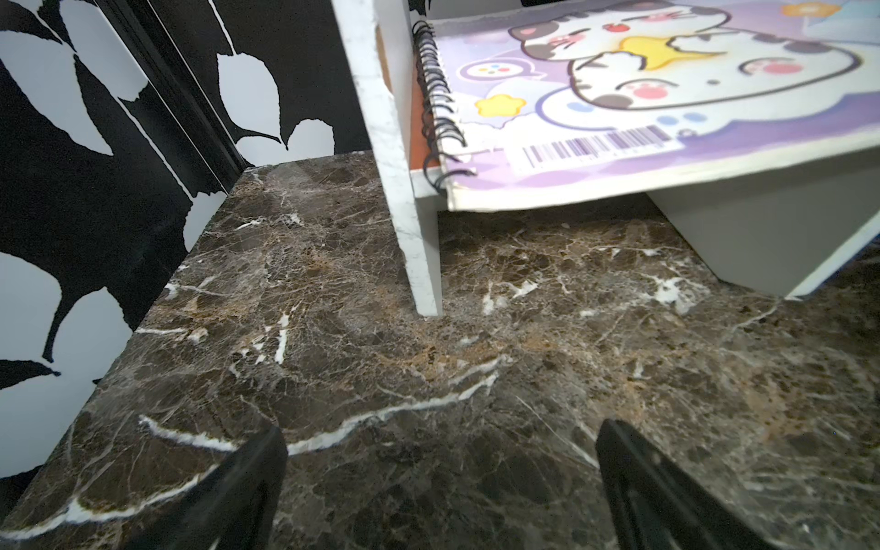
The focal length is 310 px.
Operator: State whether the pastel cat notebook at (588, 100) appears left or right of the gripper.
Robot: Right.
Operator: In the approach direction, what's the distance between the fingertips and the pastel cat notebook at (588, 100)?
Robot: ~5.9cm.
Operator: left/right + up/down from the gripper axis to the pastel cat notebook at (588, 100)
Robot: Right 5.5cm and up 8.8cm.
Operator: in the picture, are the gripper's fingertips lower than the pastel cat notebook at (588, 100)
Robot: Yes.
